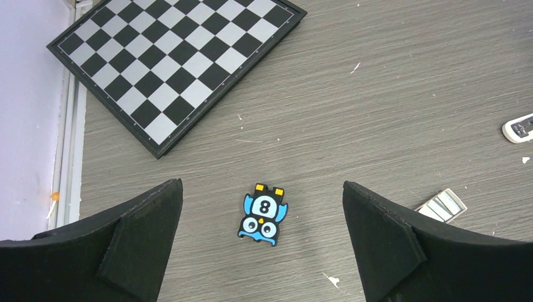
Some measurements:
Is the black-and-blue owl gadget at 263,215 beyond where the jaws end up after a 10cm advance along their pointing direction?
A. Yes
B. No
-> B. No
